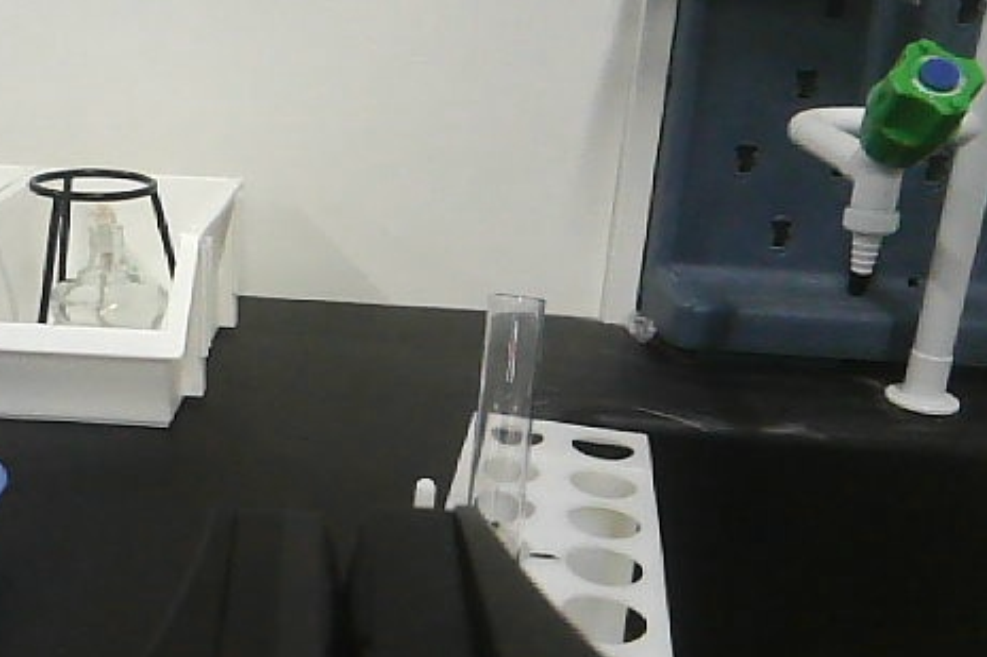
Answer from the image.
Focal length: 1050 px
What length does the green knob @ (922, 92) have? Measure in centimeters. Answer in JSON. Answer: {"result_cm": 5.8}
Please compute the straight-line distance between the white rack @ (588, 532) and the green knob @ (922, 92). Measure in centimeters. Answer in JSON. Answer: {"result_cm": 26.5}
